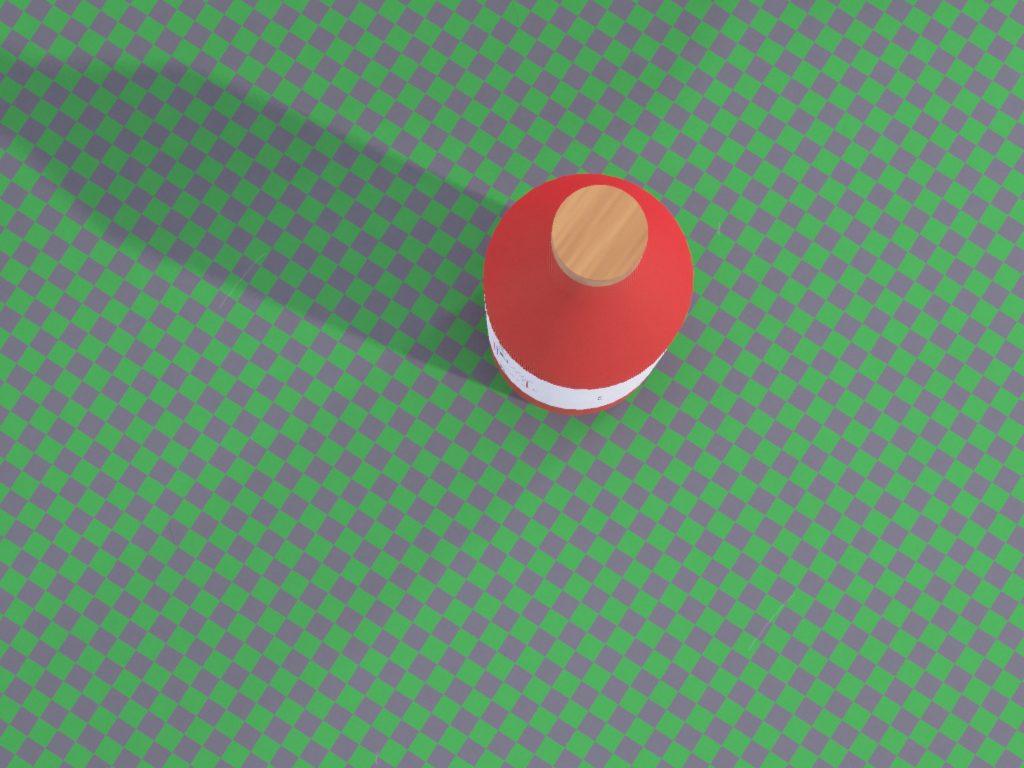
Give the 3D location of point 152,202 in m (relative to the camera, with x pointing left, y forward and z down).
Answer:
(0.159, 1.033, -0.080)

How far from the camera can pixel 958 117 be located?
1.036m

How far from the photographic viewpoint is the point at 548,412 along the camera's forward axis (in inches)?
40.38

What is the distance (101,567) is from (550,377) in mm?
270

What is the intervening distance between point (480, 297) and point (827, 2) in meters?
0.203

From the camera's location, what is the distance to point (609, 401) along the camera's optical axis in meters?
0.971

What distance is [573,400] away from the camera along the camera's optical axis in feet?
3.064

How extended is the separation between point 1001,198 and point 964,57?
6.5cm

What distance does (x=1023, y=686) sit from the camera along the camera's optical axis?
3.335 ft

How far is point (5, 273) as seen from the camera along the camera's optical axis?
3.381 ft

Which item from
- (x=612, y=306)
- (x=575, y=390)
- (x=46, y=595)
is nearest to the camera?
(x=612, y=306)

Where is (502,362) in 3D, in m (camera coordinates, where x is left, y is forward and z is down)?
(0.004, 0.949, -0.009)

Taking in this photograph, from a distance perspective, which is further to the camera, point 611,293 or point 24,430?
point 24,430

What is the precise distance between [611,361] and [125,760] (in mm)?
324

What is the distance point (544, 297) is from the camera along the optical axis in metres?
0.801

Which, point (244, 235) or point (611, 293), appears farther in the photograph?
point (244, 235)

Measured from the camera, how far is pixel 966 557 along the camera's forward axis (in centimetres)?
102.1
